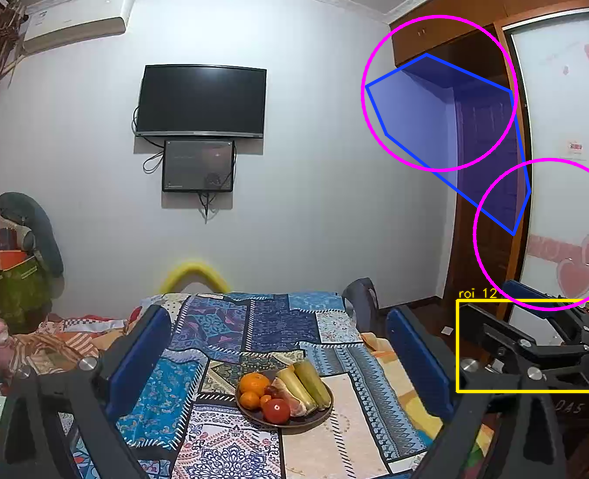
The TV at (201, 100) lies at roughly 1.27 m from the camera.
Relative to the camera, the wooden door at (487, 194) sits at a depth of 1.73 m.
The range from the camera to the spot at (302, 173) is 1.62 m.
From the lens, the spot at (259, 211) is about 1.58 m away.
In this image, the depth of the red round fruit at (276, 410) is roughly 0.39 m.
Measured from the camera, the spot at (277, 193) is 1.59 m away.
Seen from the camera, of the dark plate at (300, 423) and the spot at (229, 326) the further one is the spot at (229, 326).
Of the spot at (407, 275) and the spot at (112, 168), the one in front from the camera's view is the spot at (112, 168).
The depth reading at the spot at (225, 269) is 1.57 m.
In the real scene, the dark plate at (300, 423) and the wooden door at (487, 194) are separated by 2.15 m, point to point.
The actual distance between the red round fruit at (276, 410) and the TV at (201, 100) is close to 1.45 m.
